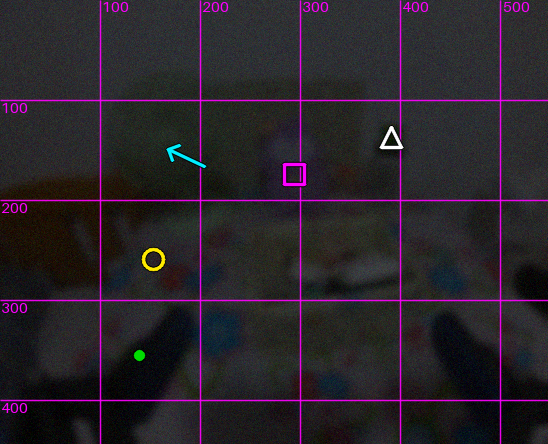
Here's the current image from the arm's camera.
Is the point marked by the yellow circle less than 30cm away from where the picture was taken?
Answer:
no
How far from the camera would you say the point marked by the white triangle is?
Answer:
approx. 55.9cm
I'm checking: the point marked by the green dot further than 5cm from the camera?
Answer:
yes
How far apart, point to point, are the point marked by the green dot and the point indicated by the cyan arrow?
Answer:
approx. 41.6cm
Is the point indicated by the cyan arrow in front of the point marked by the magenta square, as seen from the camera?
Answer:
yes
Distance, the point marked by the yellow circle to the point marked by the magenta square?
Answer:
approx. 33.3cm
